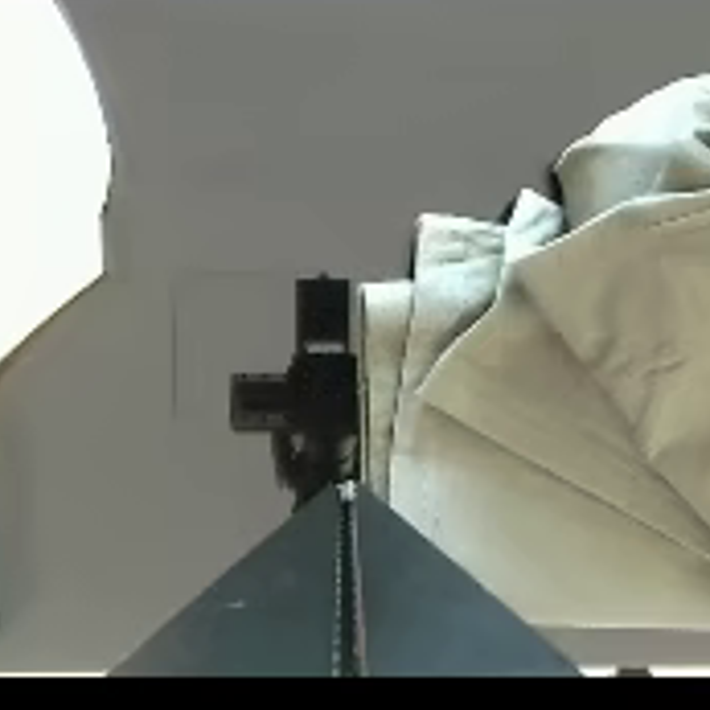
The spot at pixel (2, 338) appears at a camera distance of 388 mm.
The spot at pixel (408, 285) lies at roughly 396 mm from the camera.
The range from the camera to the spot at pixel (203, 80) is 400 mm.
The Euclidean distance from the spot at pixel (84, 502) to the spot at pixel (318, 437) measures 100 mm.
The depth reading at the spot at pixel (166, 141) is 400 mm.
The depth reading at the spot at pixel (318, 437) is 405 mm.
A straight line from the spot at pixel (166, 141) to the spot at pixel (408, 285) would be 115 mm long.
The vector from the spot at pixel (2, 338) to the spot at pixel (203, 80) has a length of 132 mm.
